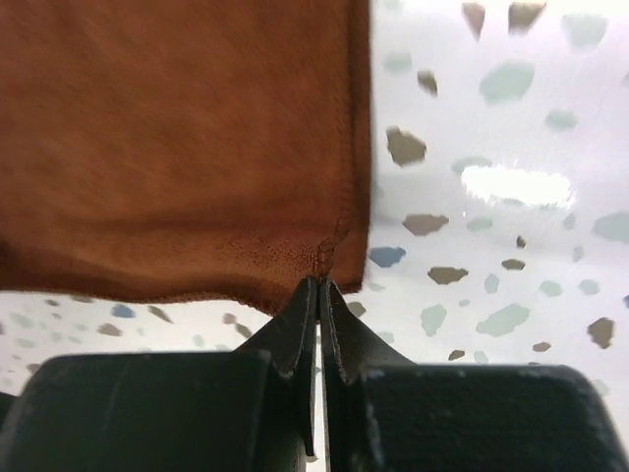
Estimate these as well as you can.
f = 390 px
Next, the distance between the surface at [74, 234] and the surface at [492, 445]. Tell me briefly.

Just about 25 centimeters.

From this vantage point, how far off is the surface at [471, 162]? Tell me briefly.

Its depth is about 17 centimeters.

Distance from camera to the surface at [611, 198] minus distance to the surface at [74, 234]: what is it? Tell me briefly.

Looks like -6 centimeters.

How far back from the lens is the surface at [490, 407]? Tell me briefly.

3 centimeters.

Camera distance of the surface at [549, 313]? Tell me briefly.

Around 19 centimeters.

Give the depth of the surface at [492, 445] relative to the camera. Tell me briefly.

3 centimeters, roughly.

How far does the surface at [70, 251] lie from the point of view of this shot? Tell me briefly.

Roughly 23 centimeters.

